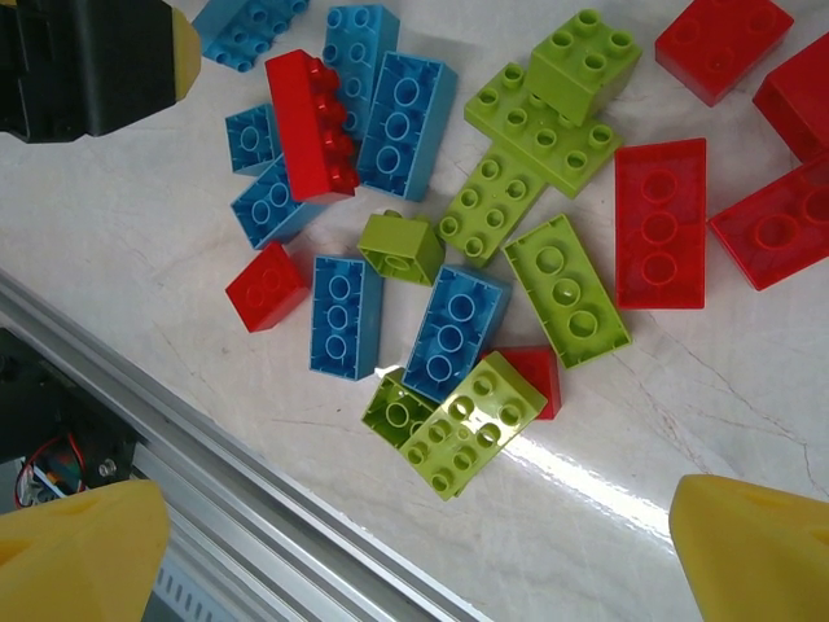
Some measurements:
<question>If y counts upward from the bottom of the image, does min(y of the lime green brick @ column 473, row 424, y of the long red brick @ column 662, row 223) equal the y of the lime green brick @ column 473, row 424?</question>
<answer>yes</answer>
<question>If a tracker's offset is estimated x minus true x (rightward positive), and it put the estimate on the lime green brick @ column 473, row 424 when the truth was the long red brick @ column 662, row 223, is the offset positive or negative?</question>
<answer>negative</answer>
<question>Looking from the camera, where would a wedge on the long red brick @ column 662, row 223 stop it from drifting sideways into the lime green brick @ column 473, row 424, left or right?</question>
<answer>left</answer>
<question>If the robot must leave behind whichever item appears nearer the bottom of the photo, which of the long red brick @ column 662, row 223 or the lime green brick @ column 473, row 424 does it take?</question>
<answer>the long red brick</answer>
